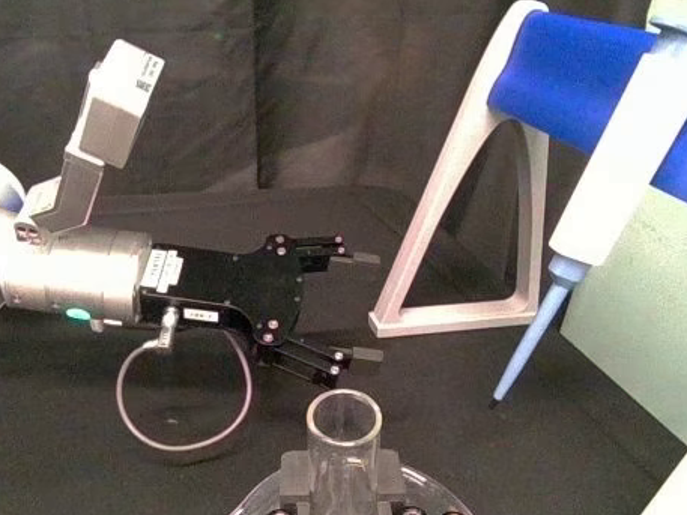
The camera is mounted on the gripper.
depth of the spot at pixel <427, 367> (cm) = 50
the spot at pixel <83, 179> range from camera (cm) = 28
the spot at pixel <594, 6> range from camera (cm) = 74
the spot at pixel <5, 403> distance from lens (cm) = 40
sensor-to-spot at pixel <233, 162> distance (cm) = 76
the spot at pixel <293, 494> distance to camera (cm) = 14
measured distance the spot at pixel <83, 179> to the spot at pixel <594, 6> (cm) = 68
